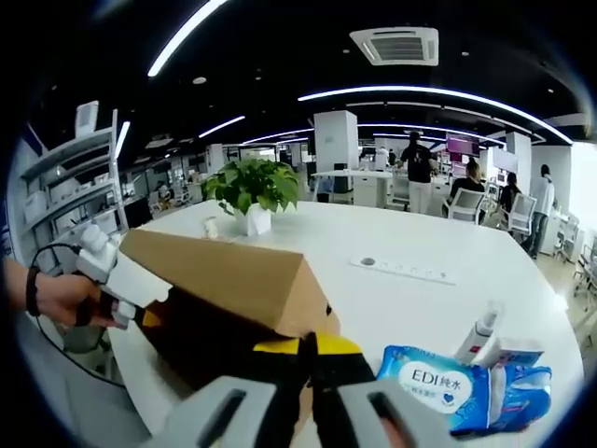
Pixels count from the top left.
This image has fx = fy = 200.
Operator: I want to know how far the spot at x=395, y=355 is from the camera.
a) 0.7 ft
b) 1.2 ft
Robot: a
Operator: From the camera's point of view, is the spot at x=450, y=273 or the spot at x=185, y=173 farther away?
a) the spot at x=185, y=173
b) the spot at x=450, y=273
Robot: a
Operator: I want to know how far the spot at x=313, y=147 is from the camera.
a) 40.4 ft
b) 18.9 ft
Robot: b
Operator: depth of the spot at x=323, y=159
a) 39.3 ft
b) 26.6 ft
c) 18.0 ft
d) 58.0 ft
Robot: c
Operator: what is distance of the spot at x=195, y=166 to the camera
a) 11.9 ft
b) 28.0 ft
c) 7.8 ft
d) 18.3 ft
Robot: d
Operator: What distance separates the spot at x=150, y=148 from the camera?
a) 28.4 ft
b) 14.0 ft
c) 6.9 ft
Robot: b
